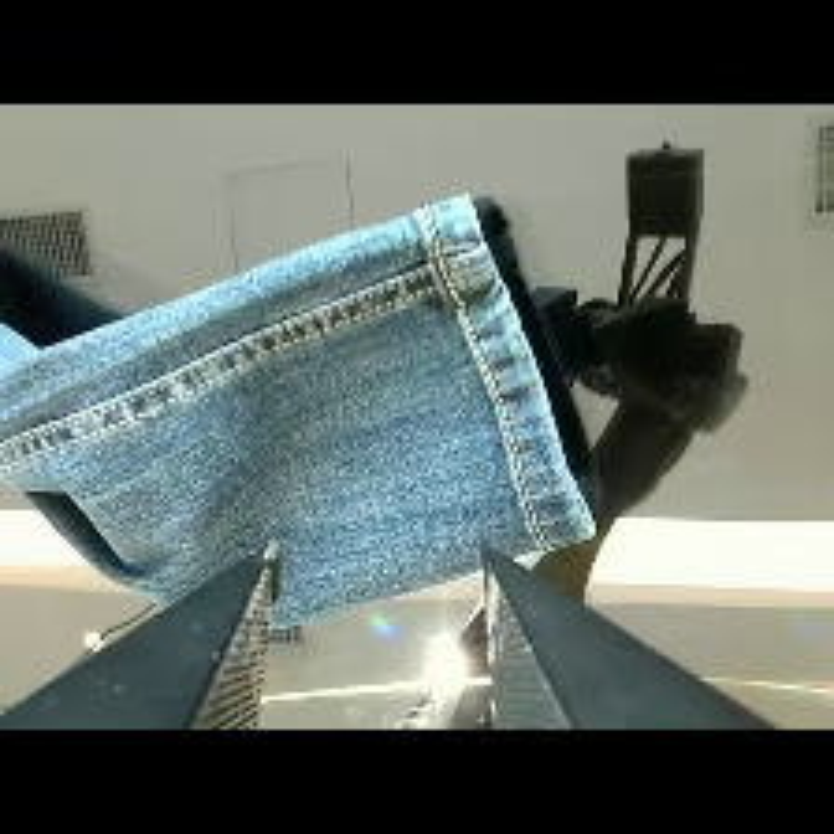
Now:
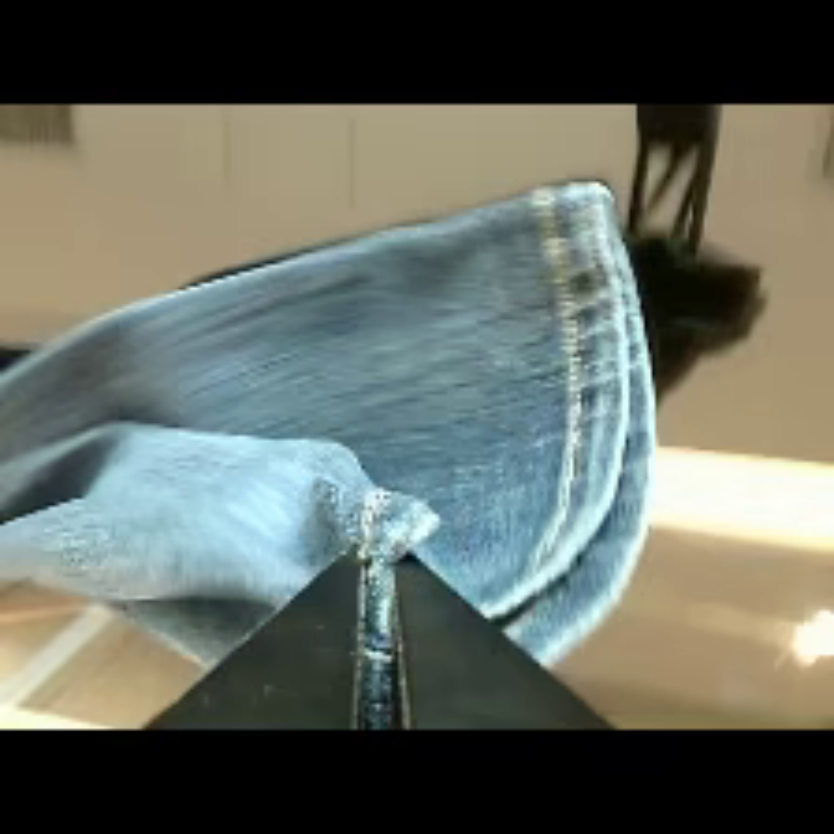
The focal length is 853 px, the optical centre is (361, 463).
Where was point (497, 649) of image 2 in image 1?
on the gripper
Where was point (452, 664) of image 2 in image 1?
on the gripper
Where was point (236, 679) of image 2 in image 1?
on the gripper
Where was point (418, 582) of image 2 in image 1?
on the gripper
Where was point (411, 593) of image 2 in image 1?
on the gripper
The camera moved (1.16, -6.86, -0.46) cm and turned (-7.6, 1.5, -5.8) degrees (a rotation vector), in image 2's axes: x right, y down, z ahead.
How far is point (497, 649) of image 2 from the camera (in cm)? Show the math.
In image 1: it moves with the camera, so can't triangulate
Estimated depth ≈ 11.8 cm
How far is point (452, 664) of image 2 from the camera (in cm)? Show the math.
In image 1: it moves with the camera, so can't triangulate
Estimated depth ≈ 11.4 cm
